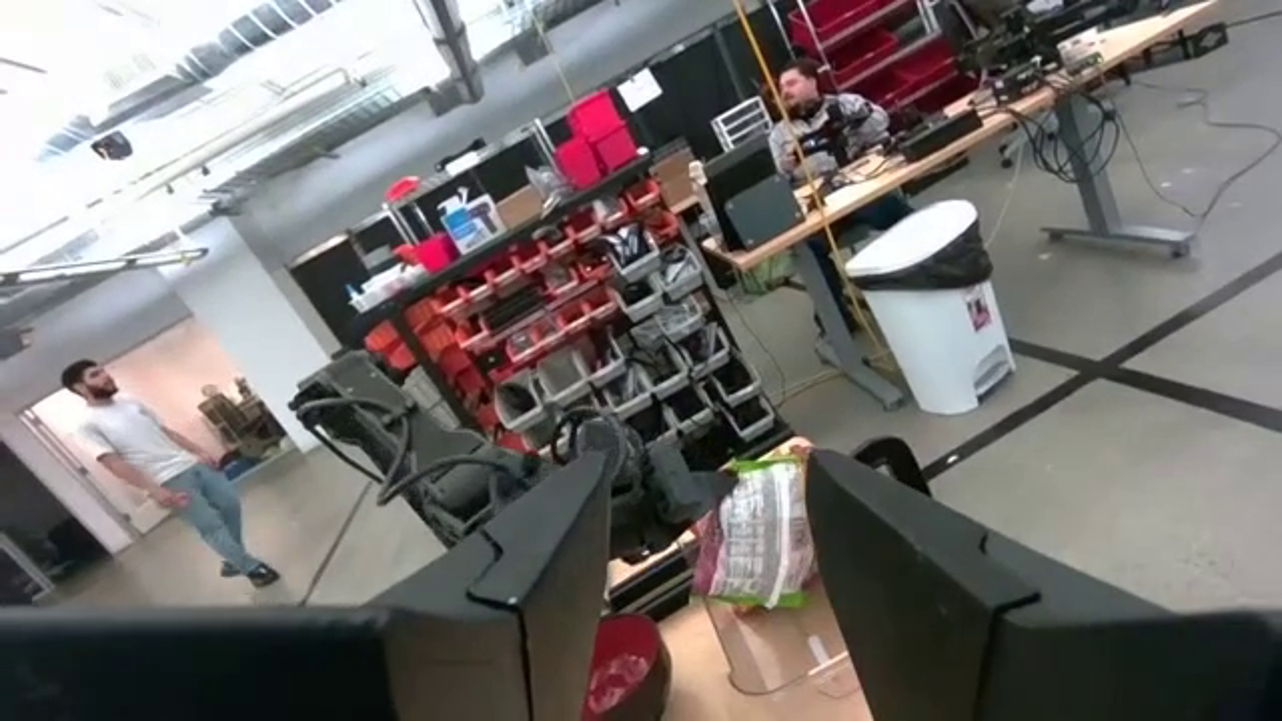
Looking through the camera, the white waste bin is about 1.92 meters away.
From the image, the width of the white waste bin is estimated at 0.35 meters.
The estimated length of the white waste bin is 0.61 meters.
